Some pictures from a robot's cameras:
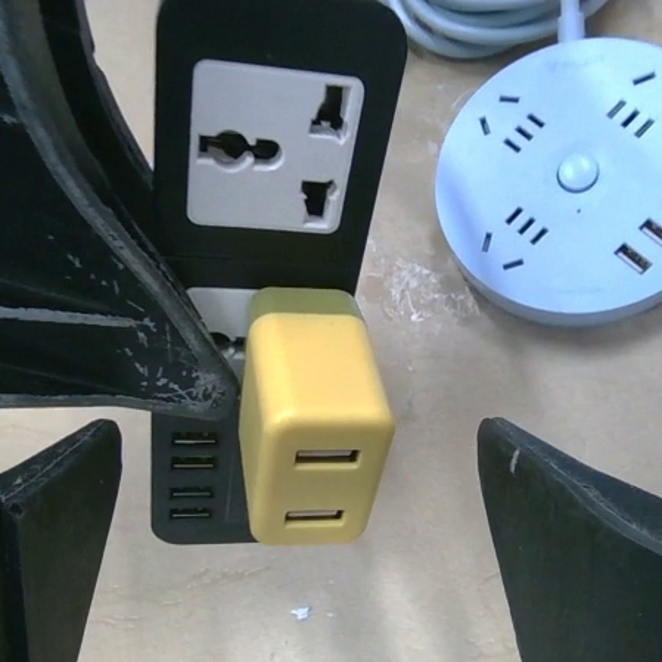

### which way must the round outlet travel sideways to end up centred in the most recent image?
left

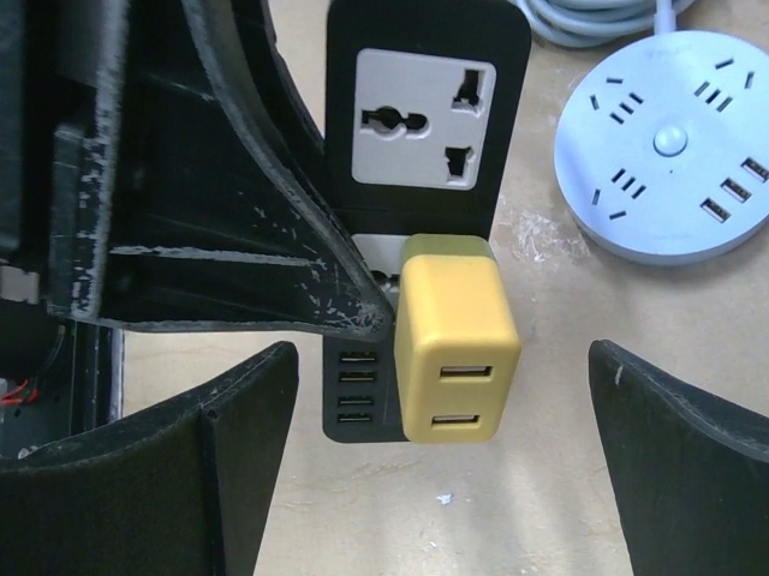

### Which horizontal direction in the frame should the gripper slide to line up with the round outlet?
right

